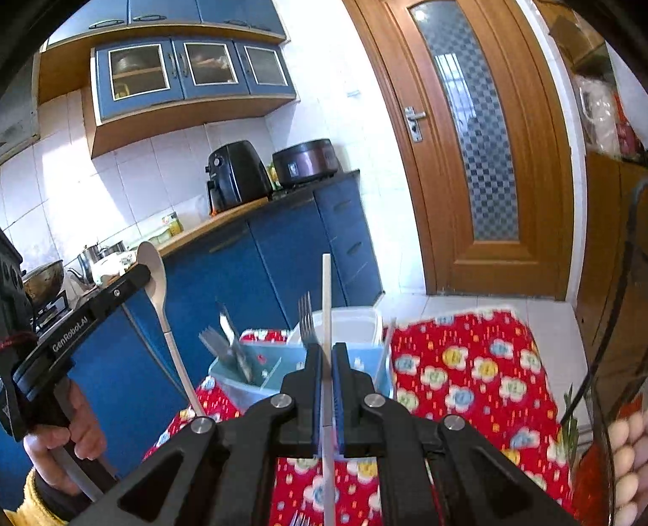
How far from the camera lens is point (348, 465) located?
219 millimetres

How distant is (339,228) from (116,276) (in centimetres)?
98.8

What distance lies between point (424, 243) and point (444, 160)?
46.8 cm

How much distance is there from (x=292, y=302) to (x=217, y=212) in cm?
50.6

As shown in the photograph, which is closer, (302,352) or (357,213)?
(302,352)

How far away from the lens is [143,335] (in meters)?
0.54

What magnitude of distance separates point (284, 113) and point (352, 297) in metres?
1.20

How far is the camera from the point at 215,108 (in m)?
1.01

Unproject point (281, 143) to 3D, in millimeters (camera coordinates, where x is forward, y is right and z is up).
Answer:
(1541, -275, 783)

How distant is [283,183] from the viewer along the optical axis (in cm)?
127.0

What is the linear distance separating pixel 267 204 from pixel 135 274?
0.72m

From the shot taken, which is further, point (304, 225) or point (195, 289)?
point (304, 225)

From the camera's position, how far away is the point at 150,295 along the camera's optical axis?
18.5 cm

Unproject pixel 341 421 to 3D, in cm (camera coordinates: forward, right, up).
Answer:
(7.2, 0.6, -5.1)

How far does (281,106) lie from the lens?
140.2 cm

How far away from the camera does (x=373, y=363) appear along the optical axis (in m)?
0.23

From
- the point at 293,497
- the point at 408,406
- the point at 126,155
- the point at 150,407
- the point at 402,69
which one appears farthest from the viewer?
the point at 402,69

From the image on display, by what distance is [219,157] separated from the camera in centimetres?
95.7

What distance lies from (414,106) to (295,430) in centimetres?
134.3

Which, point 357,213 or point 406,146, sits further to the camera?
point 357,213

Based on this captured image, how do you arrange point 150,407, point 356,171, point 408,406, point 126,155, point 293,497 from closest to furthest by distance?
point 293,497 < point 408,406 < point 150,407 < point 126,155 < point 356,171

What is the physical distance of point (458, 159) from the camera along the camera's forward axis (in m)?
1.05

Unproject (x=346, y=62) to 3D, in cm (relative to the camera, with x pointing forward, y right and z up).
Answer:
(107.8, 11.5, 107.9)
